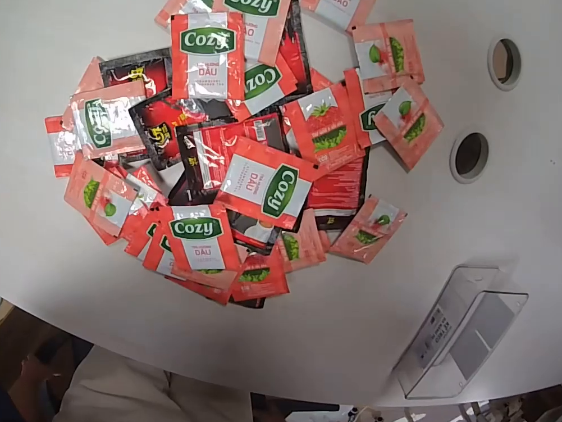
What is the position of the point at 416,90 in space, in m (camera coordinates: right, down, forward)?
(0.145, -0.116, 0.323)

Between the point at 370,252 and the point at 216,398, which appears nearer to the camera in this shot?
the point at 370,252

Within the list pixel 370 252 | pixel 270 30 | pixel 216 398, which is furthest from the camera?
pixel 216 398

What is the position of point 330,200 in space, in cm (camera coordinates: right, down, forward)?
(5.0, -0.9, 35.4)

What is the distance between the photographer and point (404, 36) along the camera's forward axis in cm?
29.8

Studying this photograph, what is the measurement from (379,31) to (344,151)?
0.123 meters

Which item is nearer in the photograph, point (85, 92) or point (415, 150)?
point (85, 92)

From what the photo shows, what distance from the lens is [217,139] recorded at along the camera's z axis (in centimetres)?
29.9

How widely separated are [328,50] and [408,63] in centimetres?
8.4

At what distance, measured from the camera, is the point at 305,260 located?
0.370 meters

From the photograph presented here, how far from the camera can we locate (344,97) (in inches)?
12.28

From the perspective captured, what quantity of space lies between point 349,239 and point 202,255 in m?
0.156

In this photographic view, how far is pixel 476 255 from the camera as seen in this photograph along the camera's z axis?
442mm

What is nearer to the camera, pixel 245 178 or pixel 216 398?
pixel 245 178

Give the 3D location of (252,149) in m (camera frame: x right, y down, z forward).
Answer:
(-0.025, -0.054, 0.299)

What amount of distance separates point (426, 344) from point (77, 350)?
87.2 cm

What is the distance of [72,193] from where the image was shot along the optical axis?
12.14 inches

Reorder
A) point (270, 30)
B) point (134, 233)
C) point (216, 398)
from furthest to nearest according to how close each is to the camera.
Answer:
point (216, 398)
point (134, 233)
point (270, 30)

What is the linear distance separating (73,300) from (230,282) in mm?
209

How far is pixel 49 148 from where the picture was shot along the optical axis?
0.951 ft

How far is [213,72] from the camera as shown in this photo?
0.898ft

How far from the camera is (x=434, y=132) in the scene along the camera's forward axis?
1.140 feet

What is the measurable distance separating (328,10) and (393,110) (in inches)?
4.60
